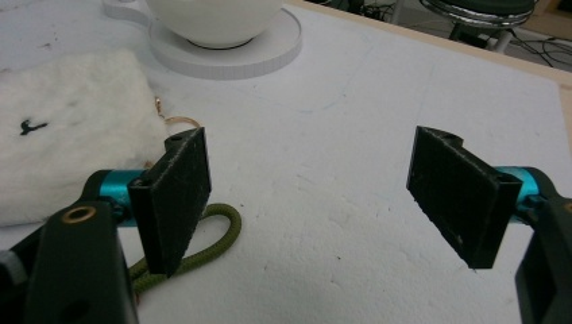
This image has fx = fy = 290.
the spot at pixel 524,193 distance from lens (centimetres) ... 7.8
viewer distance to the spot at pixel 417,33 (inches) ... 14.6
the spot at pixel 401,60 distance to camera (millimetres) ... 321
